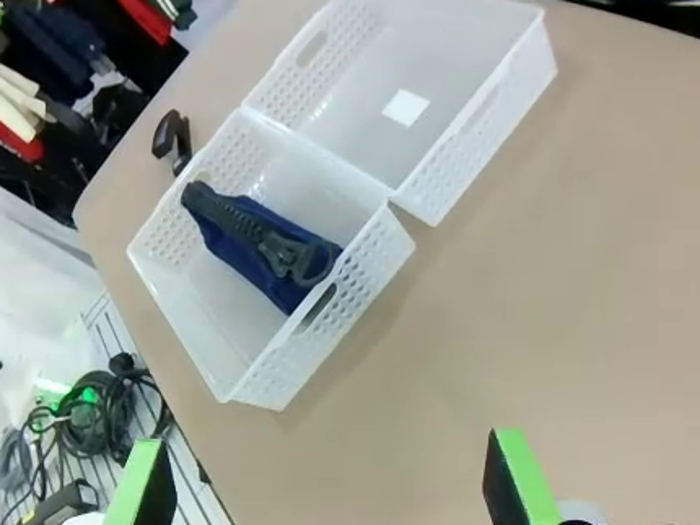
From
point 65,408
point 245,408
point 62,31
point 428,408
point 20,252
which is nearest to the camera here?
point 428,408

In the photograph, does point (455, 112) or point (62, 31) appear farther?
point (62, 31)

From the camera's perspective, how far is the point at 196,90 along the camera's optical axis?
912 millimetres

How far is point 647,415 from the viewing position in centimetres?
34.5

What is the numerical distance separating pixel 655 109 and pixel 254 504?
483mm

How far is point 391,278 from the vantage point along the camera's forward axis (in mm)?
517

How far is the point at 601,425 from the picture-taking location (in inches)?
14.14

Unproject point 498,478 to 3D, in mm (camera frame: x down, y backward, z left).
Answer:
(48, -124, -34)

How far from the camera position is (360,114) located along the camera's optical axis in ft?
2.110

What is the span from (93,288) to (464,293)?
1949 mm

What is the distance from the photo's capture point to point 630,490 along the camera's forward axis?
1.076 ft

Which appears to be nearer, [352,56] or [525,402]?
[525,402]

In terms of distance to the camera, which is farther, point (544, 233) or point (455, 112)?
point (455, 112)

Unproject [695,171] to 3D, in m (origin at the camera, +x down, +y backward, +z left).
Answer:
(-0.071, -0.396, -0.265)

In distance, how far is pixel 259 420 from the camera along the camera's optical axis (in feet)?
1.730

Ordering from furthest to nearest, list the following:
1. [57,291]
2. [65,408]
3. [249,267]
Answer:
[57,291]
[65,408]
[249,267]

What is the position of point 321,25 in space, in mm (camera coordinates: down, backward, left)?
(-278, -655, 31)

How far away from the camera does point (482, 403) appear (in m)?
0.416

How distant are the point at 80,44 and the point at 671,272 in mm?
1885

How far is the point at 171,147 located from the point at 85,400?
1.468 ft

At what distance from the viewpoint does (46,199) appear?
2.635 m

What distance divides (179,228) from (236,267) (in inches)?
4.18

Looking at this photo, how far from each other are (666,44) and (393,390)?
39.2cm
